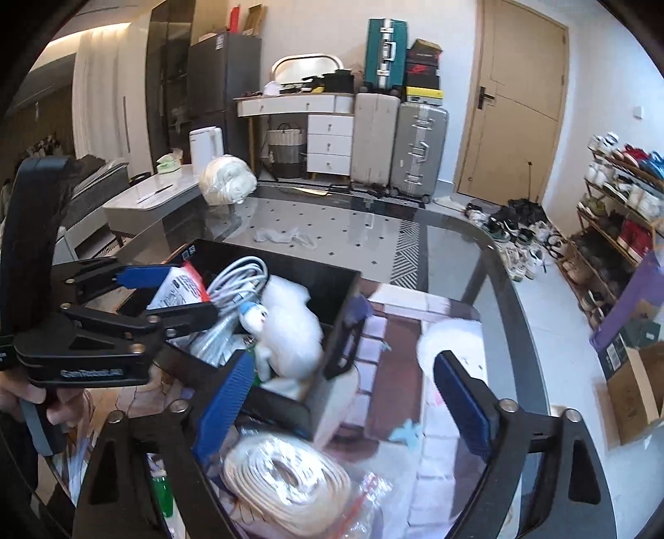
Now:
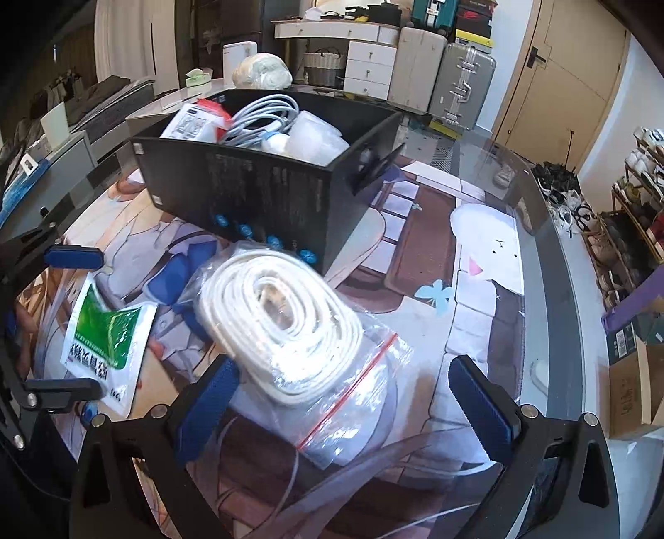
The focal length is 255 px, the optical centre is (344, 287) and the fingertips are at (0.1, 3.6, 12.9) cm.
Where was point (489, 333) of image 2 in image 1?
[455, 454]
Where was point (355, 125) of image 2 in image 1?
[321, 284]
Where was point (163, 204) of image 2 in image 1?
[160, 365]
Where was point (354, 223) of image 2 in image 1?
[331, 388]
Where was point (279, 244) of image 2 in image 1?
[275, 424]
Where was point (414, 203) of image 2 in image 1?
[383, 343]
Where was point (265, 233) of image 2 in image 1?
[261, 415]
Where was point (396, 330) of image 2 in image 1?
[376, 472]
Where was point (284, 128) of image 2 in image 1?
[256, 290]
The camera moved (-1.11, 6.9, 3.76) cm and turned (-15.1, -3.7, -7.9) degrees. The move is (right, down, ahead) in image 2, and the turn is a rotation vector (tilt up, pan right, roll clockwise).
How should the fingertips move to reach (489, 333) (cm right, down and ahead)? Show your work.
In image 1: (455, 454)
Lens distortion: too large to triangulate
Depth: about 14.4 cm
Right of the camera: about 9.4 cm
Down from the camera: about 3.0 cm
From the fingertips = (right, down, depth) - fingertips = (9.4, 3.0, 14.4) - (0.1, 3.6, 12.9) = (9.3, -0.6, 1.5) cm
Between the fingers? no
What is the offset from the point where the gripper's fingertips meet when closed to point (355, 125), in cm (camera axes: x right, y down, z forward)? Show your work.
In image 1: (321, 284)
Lens distortion: too large to triangulate
Depth: about 17.3 cm
Right of the camera: about 0.9 cm
Down from the camera: about -12.9 cm
From the fingertips = (right, down, depth) - fingertips = (0.9, -12.9, 17.3) - (0.1, 3.6, 12.9) = (0.8, -16.5, 4.4) cm
Between the fingers? no
